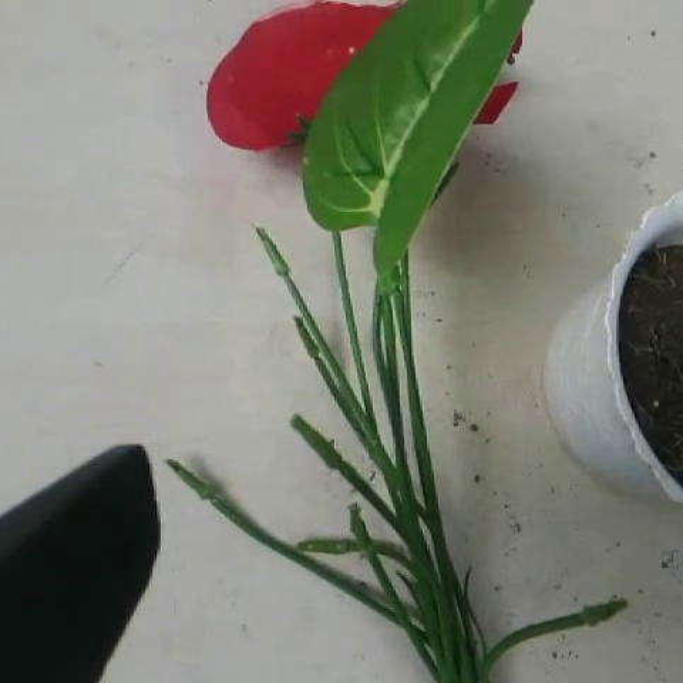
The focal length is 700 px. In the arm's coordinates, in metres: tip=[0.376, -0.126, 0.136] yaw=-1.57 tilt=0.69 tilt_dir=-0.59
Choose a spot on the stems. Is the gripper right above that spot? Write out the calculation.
Stems: at (403, 468)
Going straight down, the gripper lands at: (262, 473)
Offset right in the image ~ 0.050 m
Offset up in the image ~ 0.001 m
Image right, in the arm's axes = (cos(yaw), sin(yaw)) = (cos(-1.57), sin(-1.57)) = (0.001, -1.000)
Image up, in the arm's axes = (-sin(yaw), cos(yaw)) = (1.000, 0.001)
Move = offset right * image right + offset up * image up = 0.050 * (0.001, -1.000) + 0.001 * (1.000, 0.001) = (0.001, -0.050) m
New position = tip + move = (0.376, -0.126) + (0.001, -0.050) = (0.377, -0.176) m
Length of the move = sqrt(0.001**2 + (-0.050)**2) = 0.050 m
Lined up (within 0.02 m)? 0.050 >= 0.02, so no
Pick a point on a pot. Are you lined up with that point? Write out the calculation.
Pot: at (588, 384)
Going straight down, the gripper lands at: (262, 473)
Offset right in the image ~ 0.100 m
Offset up in the image ~ 0.031 m
Image right, in the arm's axes = (cos(yaw), sin(yaw)) = (cos(-1.57), sin(-1.57)) = (0.001, -1.000)
Image up, in the arm's axes = (-sin(yaw), cos(yaw)) = (1.000, 0.001)
Move = offset right * image right + offset up * image up = 0.100 * (0.001, -1.000) + 0.031 * (1.000, 0.001) = (0.031, -0.100) m
New position = tip + move = (0.376, -0.126) + (0.031, -0.100) = (0.407, -0.226) m
Length of the move = sqrt(0.031**2 + (-0.100)**2) = 0.105 m
Lined up (within 0.02 m)? 0.105 >= 0.02, so no
